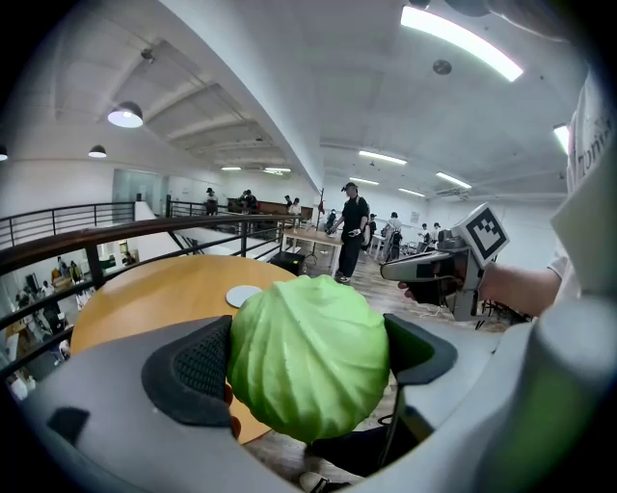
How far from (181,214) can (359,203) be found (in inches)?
261.13

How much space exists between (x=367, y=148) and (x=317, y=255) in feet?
12.88

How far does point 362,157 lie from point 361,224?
3.95 m

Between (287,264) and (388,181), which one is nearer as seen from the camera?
(287,264)

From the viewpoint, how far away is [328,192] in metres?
6.72

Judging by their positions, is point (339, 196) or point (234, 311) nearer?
point (234, 311)

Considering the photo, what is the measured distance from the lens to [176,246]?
2.90 m

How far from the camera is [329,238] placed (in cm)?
250.6

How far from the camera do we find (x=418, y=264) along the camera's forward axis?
0.18m

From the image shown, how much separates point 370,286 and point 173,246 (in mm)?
4613

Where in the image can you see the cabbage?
(308, 355)

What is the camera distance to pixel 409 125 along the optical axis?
2.49m

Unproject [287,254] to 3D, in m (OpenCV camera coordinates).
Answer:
(-0.306, 0.134, 2.083)

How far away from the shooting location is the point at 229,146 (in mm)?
4821

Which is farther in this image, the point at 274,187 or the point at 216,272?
the point at 274,187

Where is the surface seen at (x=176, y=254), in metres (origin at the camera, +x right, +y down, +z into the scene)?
(-0.898, 0.063, 0.790)

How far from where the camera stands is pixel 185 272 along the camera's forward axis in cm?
61.5

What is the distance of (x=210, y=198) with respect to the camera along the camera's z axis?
17.042 ft
